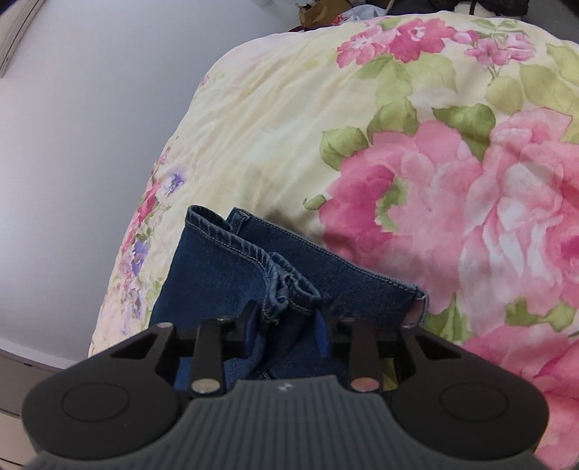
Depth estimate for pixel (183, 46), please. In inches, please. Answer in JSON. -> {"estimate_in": 50.2}
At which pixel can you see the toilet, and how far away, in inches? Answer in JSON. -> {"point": null, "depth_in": null}
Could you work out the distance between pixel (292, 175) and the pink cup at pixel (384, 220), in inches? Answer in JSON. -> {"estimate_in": null}
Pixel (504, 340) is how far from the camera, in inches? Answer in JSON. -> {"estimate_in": 3.7}
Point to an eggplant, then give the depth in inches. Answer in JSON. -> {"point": null, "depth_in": null}
